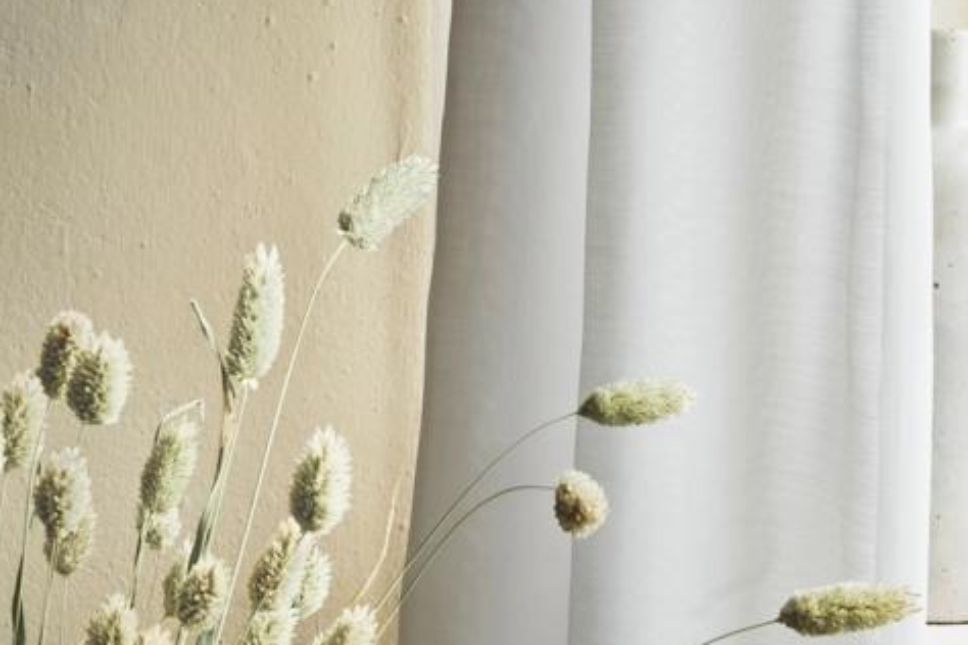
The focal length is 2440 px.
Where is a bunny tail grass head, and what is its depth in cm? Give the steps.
Location: (256, 319)
Opposite edges: (244, 386), (268, 247)
Span in the image = √((268 - 244)² + (386 - 247)²) = 141 px
Actual span ≈ 4.3 cm
Distance = focal length × actual span / span in the image = 2440 × 4.3 / 141 = 74.4 cm
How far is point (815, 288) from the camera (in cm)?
85.1
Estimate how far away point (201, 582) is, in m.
0.73
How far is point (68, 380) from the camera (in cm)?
74.9
